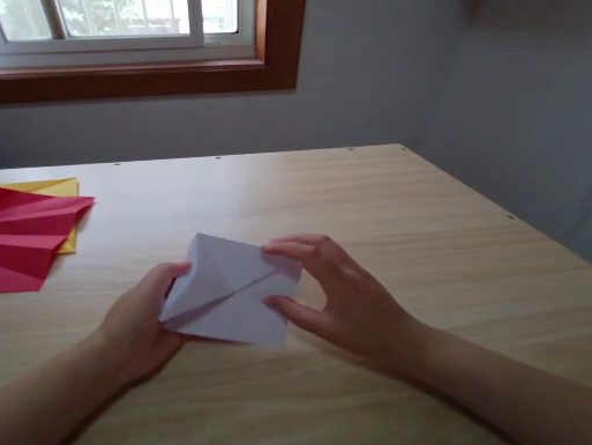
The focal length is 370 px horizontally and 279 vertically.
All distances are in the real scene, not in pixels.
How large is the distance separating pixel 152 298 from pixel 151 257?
0.15 metres

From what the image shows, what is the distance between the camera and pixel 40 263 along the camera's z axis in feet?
1.22

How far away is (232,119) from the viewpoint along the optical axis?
1160mm

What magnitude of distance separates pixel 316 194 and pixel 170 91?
0.78 m

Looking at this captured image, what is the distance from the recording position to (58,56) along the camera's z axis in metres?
0.82

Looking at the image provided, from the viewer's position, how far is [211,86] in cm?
103.5

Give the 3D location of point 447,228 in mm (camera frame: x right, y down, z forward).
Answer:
(187, 6, 517)

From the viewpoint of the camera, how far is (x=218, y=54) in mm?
976

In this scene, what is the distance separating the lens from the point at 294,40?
964 millimetres

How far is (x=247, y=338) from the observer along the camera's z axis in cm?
33.6

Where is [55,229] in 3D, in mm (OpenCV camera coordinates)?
(-296, 14, 419)

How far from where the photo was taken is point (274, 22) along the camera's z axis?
2.966ft

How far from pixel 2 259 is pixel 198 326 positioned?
244 mm

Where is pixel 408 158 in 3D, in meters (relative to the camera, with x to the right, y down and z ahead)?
(0.192, -0.151, 0.670)

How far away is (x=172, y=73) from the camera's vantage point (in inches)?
38.34
